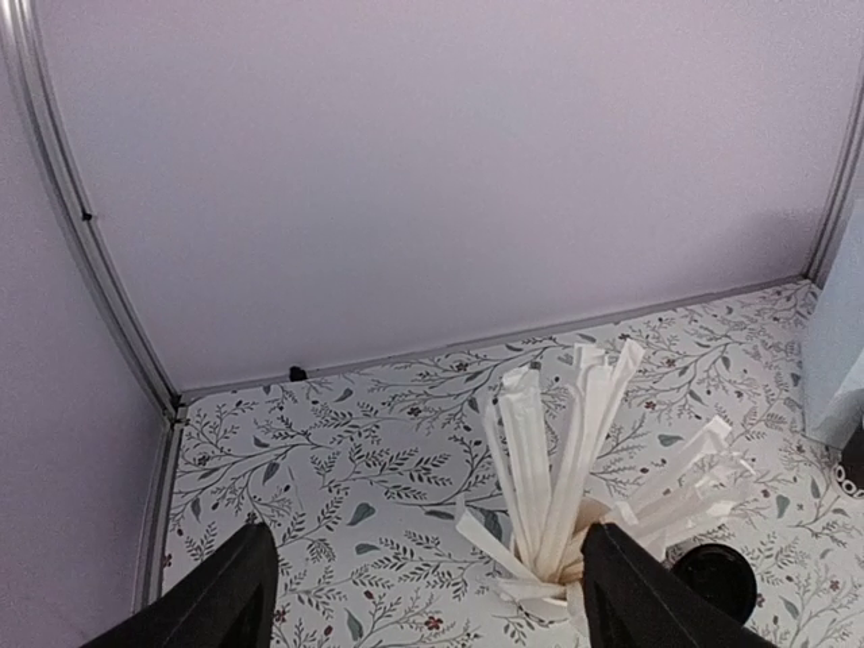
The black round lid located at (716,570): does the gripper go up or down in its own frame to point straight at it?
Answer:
down
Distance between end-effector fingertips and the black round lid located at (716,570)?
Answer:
about 39.3 cm
